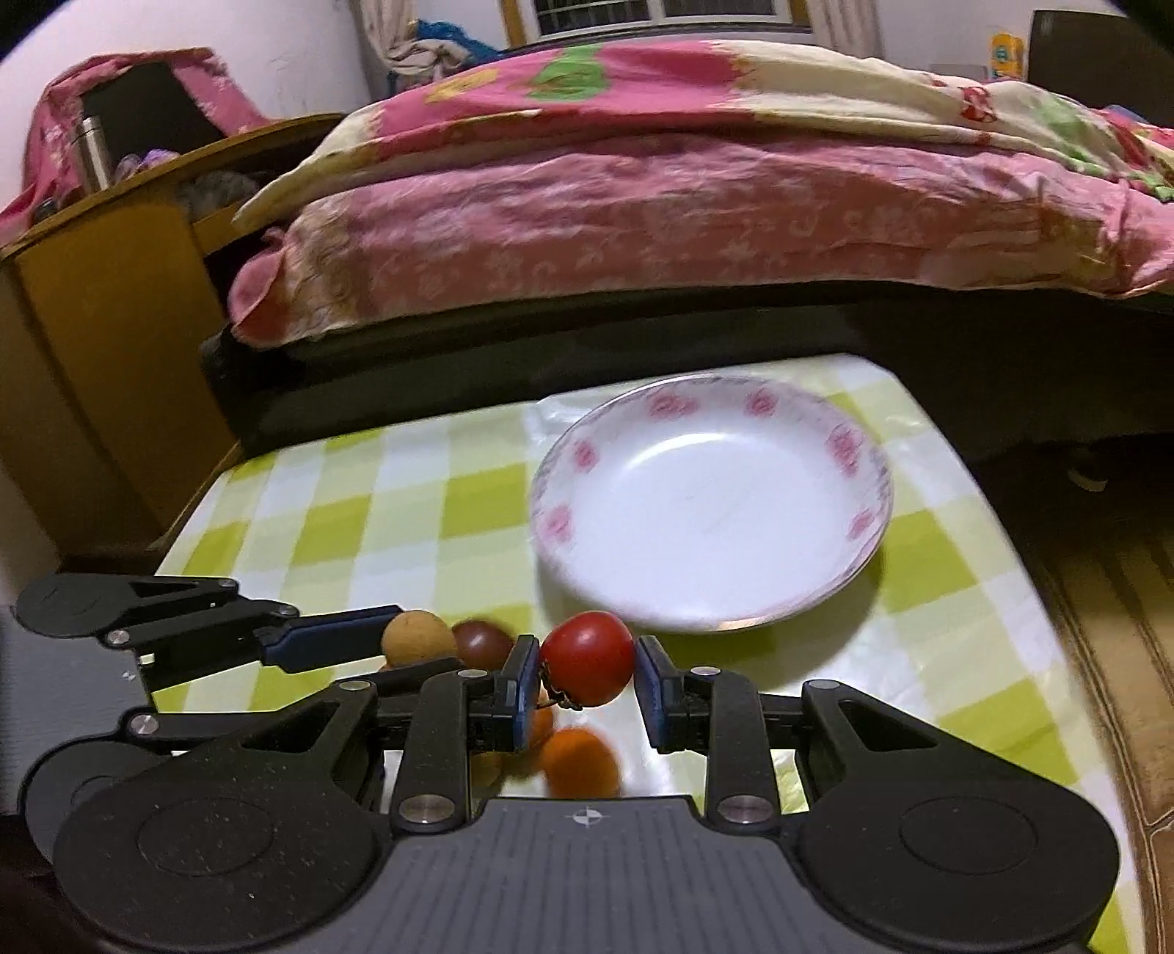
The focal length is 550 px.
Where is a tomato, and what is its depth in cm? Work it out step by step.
Location: (587, 657)
Edges: (580, 612), (598, 706)
Span in pixels = sqrt((598 - 580)^2 + (706 - 612)^2) = 96 px
Real span ≈ 2.5 cm
Distance from the camera = focal length * real span / span in pixels = 550 * 2.5 / 96 = 14.3 cm
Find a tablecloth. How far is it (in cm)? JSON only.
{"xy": [412, 514], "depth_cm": 33.6}
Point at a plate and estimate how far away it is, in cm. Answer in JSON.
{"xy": [866, 448], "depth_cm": 25.7}
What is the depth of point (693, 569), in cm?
26.1
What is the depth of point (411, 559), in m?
0.309
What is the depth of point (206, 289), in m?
0.685
